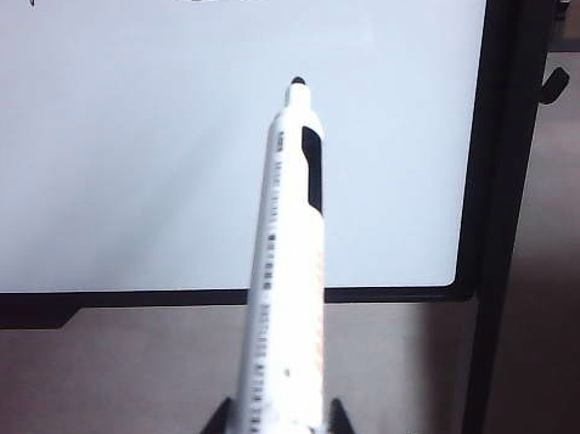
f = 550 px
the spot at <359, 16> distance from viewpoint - 33.8 cm
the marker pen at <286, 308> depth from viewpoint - 10.1 cm
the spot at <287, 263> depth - 10.8 cm
